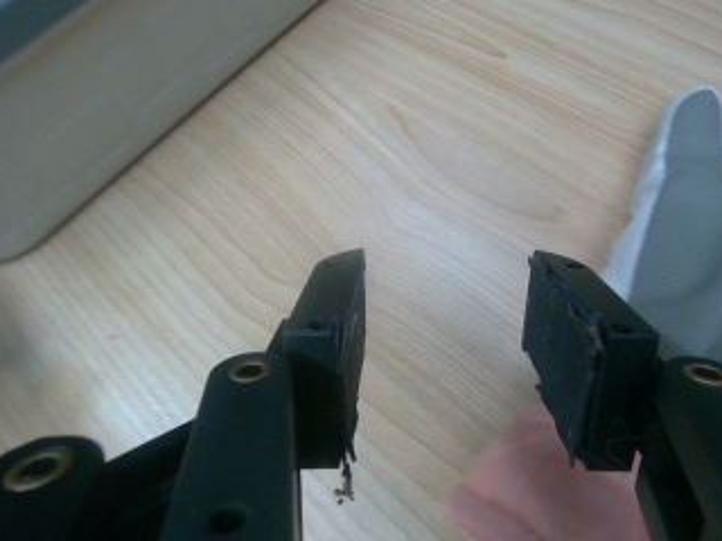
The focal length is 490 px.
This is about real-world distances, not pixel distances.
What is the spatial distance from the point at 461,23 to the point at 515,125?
0.246 feet

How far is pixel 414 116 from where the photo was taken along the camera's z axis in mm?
231

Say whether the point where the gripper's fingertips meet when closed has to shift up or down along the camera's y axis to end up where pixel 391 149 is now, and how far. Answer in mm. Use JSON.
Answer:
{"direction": "up", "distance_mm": 62}

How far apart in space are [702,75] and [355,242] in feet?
0.564

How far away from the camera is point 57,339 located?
0.220m

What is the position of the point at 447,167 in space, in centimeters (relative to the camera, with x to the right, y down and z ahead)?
(3.9, -4.5, 21.4)

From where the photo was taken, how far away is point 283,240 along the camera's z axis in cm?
21.7

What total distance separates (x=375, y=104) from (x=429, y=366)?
0.133m

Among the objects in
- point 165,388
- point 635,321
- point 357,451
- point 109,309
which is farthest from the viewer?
point 109,309

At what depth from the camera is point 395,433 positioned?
0.559ft

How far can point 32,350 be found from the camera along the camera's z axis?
22.0cm

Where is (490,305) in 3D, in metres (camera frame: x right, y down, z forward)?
(0.049, 0.013, 0.183)

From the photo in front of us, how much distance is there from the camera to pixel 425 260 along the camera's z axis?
0.646 feet

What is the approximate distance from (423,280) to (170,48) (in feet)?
0.517

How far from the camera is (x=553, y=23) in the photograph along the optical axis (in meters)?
0.238

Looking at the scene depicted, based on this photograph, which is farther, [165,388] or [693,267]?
[165,388]

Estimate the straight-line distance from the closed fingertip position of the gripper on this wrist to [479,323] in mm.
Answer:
75

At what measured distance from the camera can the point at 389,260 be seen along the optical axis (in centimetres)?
20.1

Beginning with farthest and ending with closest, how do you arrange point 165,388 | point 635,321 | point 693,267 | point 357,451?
point 165,388 → point 357,451 → point 693,267 → point 635,321

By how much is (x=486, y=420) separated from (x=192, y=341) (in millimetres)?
120

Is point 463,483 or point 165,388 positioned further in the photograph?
point 165,388

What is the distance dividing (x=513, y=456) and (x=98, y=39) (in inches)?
8.75

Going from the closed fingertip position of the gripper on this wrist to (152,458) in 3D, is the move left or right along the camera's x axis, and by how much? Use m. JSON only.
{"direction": "left", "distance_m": 0.044}

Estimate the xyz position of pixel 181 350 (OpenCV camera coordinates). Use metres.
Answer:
(-0.072, 0.032, 0.204)

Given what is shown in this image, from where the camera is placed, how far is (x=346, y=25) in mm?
269

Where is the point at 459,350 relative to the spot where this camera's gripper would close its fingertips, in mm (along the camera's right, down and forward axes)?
(19, 23, 67)

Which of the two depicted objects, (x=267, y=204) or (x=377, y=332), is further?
(x=267, y=204)
